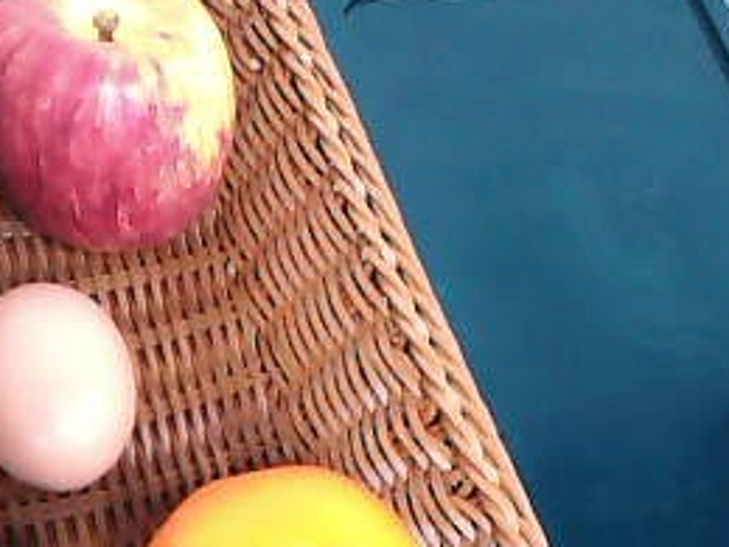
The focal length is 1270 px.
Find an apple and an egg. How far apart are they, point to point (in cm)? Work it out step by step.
Apple: pixel (102, 63), depth ≈ 32.4 cm
Egg: pixel (46, 363), depth ≈ 32.2 cm
Offset across the image ≈ 7.8 cm
Depth offset = 32.4 - 32.2 = 0.2 cm
Total distance = √(offset across the image² + depth offset²) = √(7.8² + 0.2²) = 7.8 cm
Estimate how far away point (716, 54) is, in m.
0.484
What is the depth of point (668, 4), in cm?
48.9
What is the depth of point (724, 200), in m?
0.457
